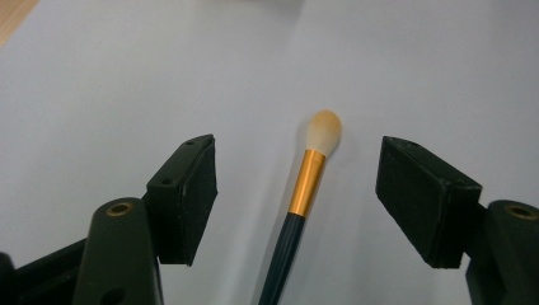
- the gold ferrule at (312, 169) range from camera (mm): 188
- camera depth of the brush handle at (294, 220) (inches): 7
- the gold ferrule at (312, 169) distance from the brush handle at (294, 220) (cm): 4
